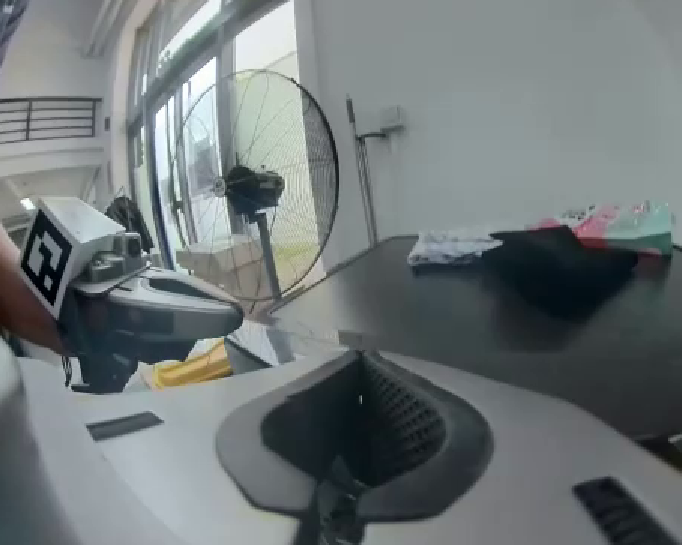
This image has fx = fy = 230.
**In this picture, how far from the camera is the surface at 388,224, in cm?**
87.9 cm

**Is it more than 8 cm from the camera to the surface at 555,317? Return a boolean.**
True

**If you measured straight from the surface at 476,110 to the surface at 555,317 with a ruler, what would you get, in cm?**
81.2 cm

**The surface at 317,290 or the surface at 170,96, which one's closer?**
The surface at 317,290

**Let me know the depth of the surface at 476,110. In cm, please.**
59.5 cm

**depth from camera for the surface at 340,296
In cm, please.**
29.2 cm

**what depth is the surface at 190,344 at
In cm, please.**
16.9 cm

